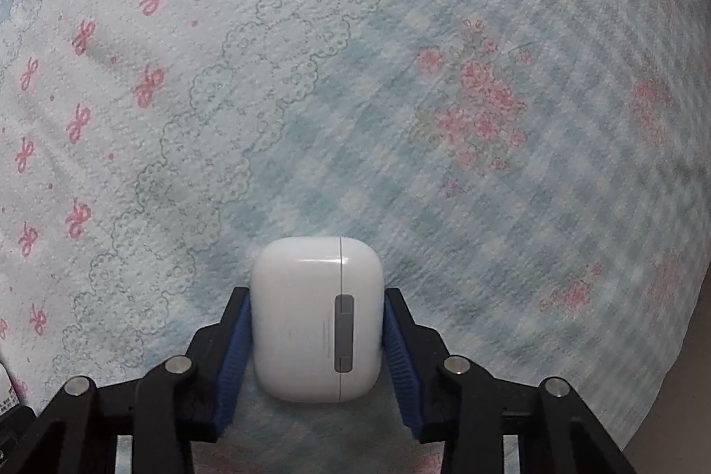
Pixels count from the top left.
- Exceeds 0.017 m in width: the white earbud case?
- yes
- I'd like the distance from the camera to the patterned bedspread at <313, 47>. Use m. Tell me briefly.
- Looks like 0.116 m.
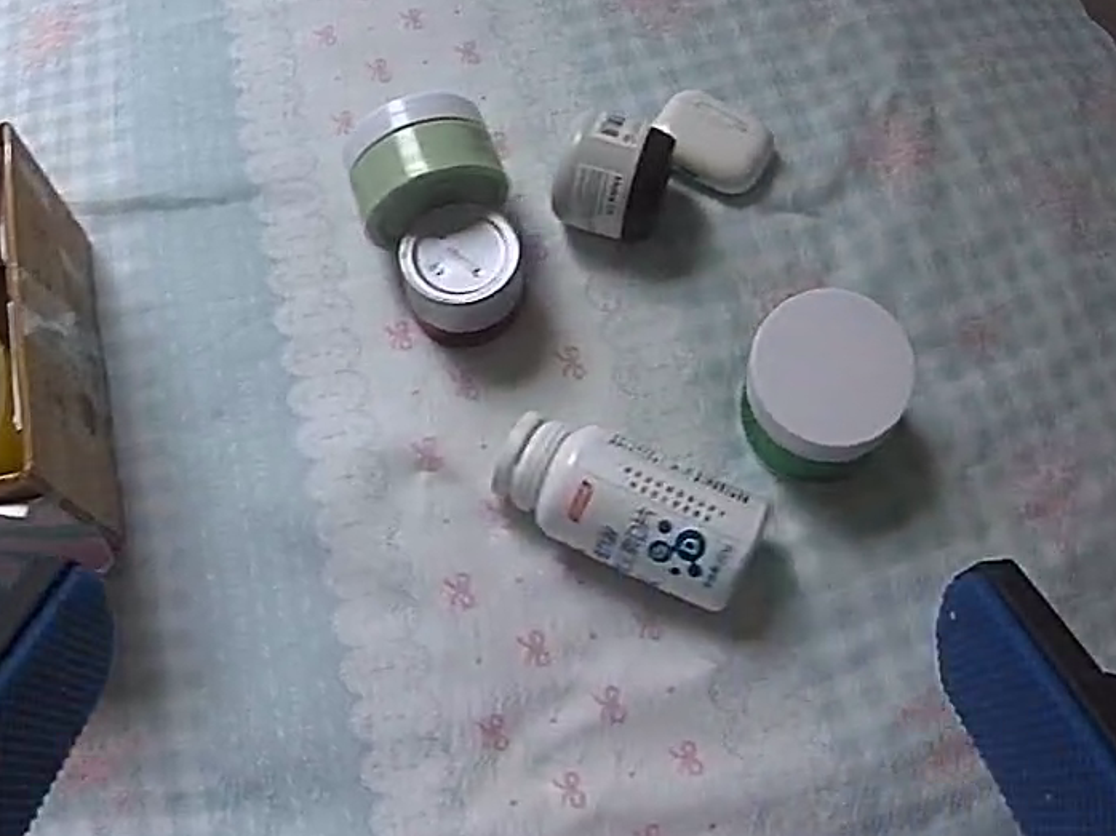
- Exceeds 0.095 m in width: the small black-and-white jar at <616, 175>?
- no
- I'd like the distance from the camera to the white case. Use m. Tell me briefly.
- Looks like 0.459 m.
